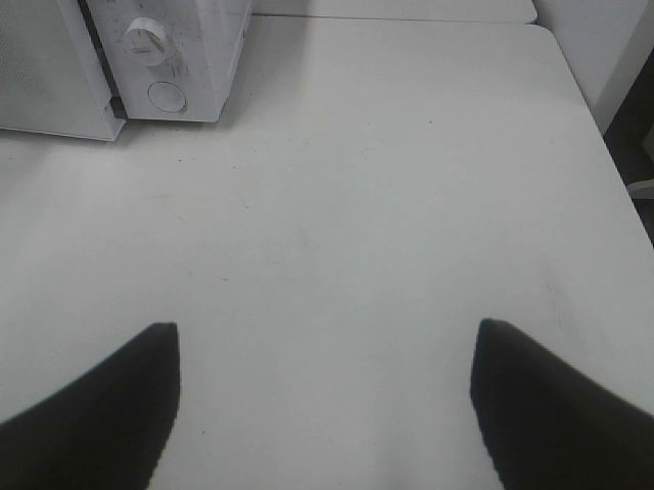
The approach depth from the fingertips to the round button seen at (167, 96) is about 16.2 in.
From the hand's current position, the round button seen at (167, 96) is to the left.
